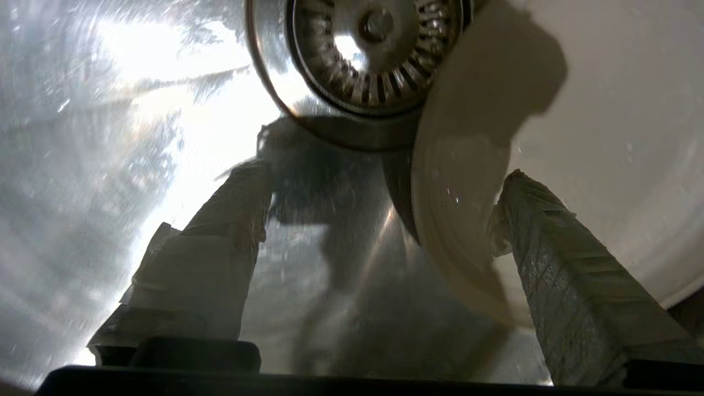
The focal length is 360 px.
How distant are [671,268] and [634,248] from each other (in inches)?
0.85

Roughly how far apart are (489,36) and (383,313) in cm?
16.8

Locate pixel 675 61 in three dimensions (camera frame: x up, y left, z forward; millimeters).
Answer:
(73, -172, 188)

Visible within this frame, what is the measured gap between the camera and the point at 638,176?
0.705 feet

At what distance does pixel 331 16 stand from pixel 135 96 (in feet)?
0.343

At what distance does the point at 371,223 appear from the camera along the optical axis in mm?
204

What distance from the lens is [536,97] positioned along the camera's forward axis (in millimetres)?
193

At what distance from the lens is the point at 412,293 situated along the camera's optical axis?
220 millimetres

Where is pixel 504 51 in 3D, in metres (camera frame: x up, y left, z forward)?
(0.075, -0.078, 0.182)

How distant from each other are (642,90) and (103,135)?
0.289 meters

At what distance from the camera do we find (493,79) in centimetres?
18.7

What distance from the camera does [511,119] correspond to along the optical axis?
0.196 m

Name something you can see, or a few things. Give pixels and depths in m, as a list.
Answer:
- strainer (374, 49): 0.178 m

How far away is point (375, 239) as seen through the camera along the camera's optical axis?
0.681ft

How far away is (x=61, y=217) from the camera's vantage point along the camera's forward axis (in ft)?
0.605
